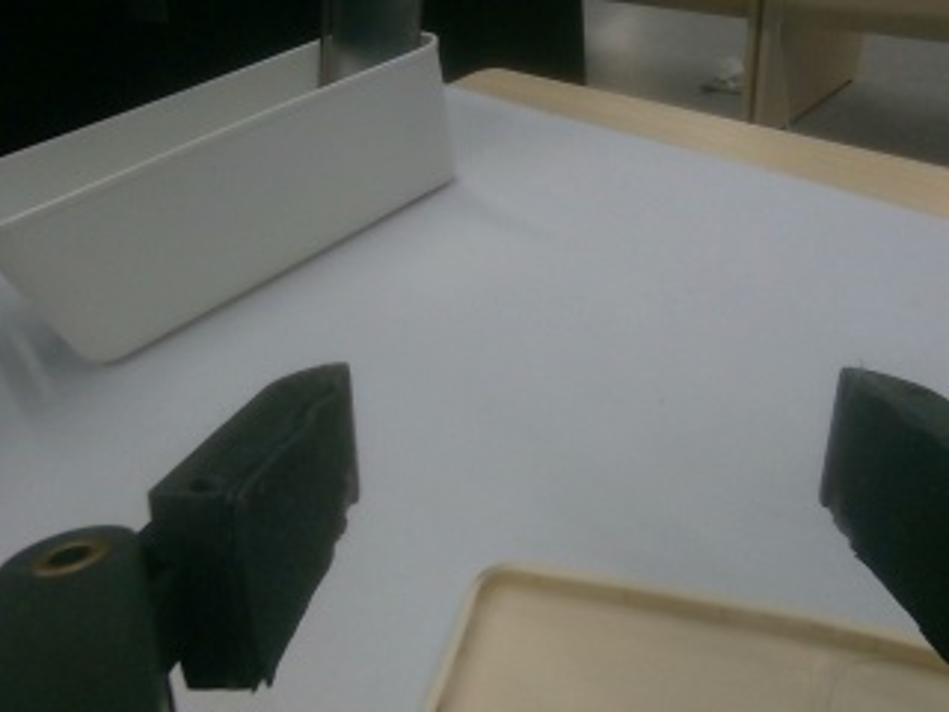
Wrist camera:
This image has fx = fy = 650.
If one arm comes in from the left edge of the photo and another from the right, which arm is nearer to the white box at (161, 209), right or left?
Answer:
Left
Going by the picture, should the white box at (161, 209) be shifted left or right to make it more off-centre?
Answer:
Left
